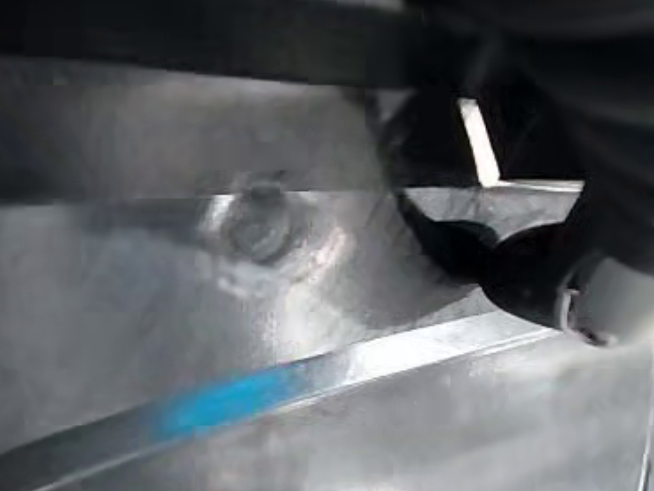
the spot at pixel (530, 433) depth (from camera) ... 178 mm
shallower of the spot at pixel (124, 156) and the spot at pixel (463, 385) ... the spot at pixel (124, 156)
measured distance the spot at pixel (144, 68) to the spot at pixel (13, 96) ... 21 mm
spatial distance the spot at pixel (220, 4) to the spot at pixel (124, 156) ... 45 mm
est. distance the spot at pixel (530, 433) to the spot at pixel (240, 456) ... 101 mm
